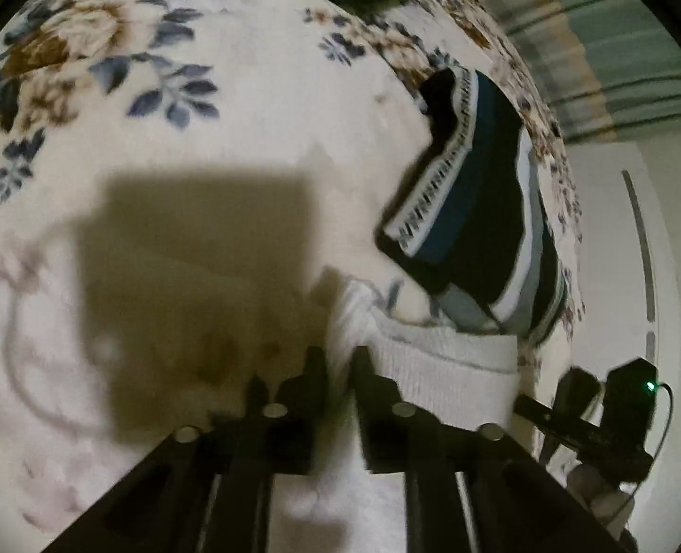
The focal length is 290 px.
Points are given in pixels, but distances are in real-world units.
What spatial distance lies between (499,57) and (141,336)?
76.8cm

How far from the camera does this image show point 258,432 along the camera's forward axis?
64mm

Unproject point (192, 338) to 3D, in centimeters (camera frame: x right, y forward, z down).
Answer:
(-6.3, 11.0, 2.7)

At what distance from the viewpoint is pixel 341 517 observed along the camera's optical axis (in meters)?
0.13

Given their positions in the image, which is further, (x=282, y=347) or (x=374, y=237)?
(x=374, y=237)

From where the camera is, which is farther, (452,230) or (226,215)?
(452,230)

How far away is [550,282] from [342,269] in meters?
0.28

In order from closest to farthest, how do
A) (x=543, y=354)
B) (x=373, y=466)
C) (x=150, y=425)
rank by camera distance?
1. (x=373, y=466)
2. (x=150, y=425)
3. (x=543, y=354)

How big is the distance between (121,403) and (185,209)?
0.291 feet

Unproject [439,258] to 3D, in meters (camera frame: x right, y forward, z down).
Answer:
(0.061, 0.171, -0.011)

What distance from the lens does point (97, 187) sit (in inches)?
3.32

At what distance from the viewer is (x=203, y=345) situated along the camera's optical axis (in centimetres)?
11.2

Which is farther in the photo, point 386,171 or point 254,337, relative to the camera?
point 386,171

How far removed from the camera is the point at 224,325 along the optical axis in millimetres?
119

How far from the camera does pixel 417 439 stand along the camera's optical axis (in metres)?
0.06

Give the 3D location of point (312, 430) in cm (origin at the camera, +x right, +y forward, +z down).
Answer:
(-0.8, 7.1, 4.2)

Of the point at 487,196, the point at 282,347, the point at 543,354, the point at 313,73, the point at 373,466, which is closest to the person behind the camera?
the point at 373,466

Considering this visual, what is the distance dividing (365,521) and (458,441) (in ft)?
0.47

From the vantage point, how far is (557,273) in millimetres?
294

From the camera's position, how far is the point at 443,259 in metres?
0.17

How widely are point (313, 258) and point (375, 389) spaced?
79mm

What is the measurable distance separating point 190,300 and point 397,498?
19.0 centimetres

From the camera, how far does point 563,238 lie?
0.53m
